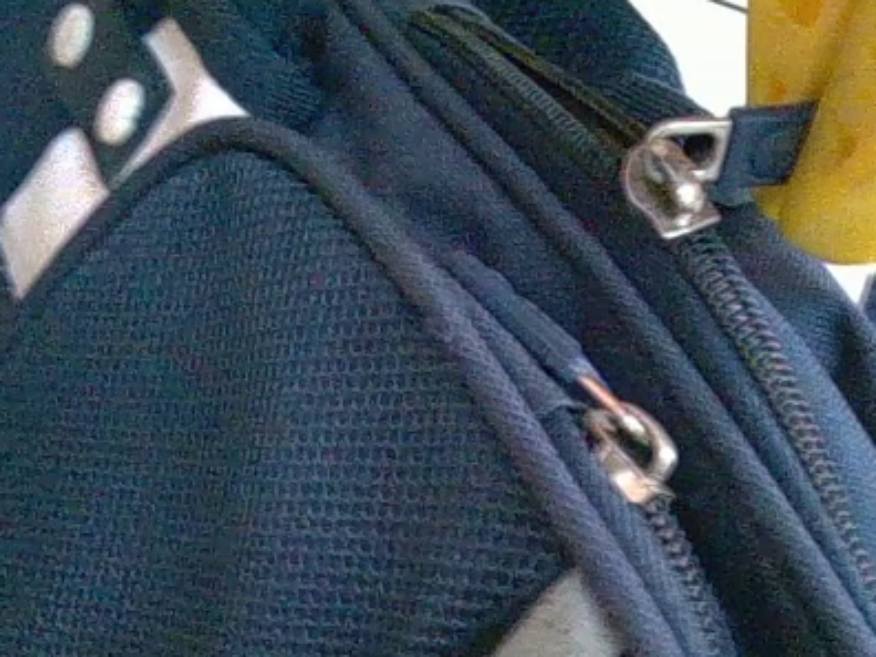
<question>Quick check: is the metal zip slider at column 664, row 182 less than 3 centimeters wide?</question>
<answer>Yes</answer>
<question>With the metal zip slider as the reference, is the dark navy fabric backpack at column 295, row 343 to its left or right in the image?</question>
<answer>Left</answer>
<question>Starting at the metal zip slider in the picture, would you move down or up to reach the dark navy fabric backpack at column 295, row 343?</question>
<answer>Down</answer>
